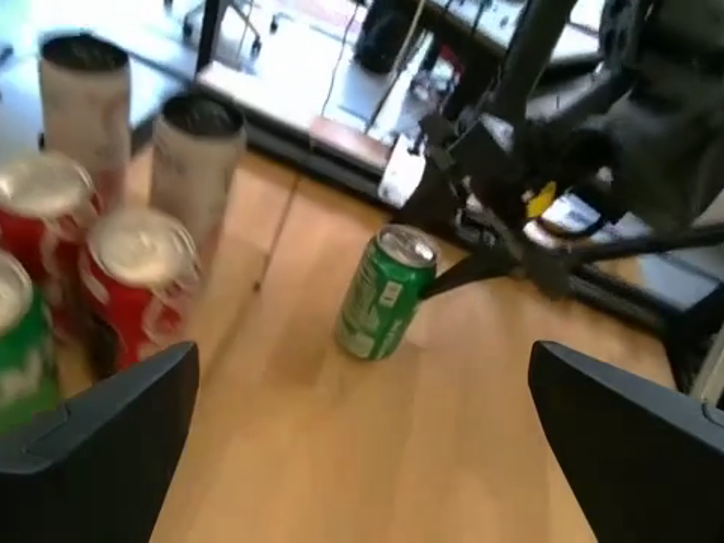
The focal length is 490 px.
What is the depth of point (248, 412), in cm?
40.4
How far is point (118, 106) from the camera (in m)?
0.330
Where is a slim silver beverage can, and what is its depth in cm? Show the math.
Location: (199, 125)
Endpoints: (153, 171), (228, 192)
Size in the image = sqrt((228 - 153)**2 + (192 - 171)**2) = 78 px
Actual size ~ 5.1 cm
Distance from the camera = focal length * actual size / size in the image = 490 * 5.1 / 78 = 32.0 cm
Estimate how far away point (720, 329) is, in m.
0.599
